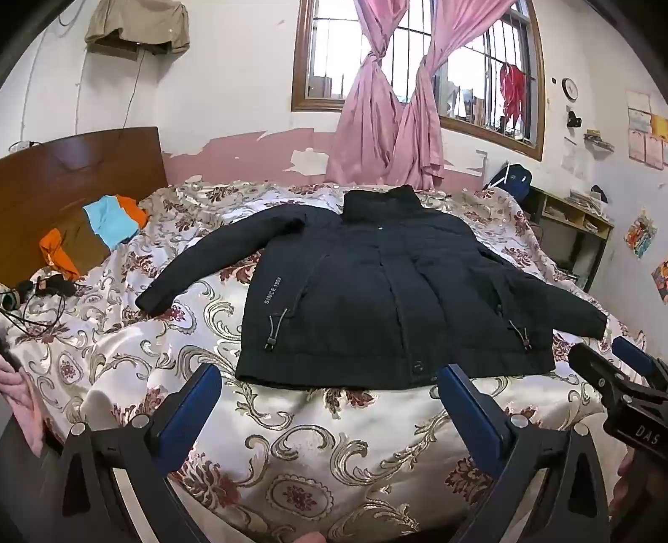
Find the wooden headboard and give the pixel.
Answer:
(81, 176)

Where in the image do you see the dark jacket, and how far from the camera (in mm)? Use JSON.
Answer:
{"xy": [376, 285], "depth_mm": 404}

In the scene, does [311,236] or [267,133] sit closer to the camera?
[311,236]

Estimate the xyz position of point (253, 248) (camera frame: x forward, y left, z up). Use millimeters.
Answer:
(512, 161, 47)

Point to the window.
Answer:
(415, 60)

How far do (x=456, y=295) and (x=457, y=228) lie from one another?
0.38 metres

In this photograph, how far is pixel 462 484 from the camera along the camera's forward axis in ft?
0.71

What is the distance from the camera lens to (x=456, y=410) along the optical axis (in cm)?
8.9

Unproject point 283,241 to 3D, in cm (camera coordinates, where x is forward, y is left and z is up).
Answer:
(52.7, 10.3, 6.2)

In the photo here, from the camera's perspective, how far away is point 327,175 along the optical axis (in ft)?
4.85

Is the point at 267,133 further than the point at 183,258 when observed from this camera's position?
Yes

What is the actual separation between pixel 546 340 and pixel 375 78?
4.868 feet

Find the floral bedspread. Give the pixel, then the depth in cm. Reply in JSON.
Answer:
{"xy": [334, 463], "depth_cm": 24.5}

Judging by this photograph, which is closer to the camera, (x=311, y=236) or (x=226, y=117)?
(x=311, y=236)

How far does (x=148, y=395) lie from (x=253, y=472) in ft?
0.50

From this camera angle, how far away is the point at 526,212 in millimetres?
1252

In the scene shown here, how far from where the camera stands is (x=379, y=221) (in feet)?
2.35

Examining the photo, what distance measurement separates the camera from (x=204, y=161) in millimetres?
1416

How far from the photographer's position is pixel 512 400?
0.27 metres

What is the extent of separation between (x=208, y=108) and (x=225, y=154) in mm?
339

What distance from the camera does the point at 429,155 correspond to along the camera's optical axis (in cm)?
133.6
